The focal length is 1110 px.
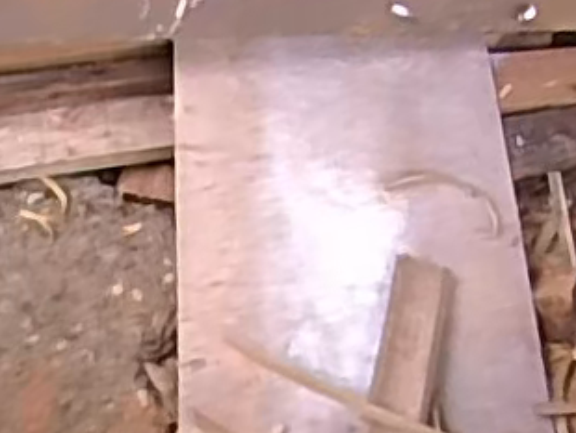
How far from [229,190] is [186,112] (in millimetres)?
80

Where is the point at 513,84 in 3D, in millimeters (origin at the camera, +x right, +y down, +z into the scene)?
(200, -117, 975)

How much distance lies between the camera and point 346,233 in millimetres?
891

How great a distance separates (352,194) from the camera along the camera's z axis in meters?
0.90

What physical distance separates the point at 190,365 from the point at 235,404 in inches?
1.76

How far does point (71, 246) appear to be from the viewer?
935mm

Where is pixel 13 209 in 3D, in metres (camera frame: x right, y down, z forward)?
(-0.234, -0.007, 0.952)

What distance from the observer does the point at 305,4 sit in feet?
3.10

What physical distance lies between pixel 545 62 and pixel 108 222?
415mm

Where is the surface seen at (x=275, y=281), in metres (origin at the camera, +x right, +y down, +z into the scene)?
(-0.009, 0.051, 0.878)

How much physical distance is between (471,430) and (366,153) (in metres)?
0.23

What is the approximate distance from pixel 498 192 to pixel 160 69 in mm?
309

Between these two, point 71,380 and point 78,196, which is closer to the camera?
point 71,380

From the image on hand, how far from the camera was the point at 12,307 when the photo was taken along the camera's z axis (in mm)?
899

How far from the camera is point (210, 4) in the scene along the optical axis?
36.16 inches

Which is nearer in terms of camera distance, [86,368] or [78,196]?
[86,368]

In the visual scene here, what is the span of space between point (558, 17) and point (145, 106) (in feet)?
1.24

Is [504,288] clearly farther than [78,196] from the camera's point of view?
No

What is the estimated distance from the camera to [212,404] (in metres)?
0.84

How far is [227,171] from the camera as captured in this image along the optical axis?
905 mm

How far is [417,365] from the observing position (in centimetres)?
83.0
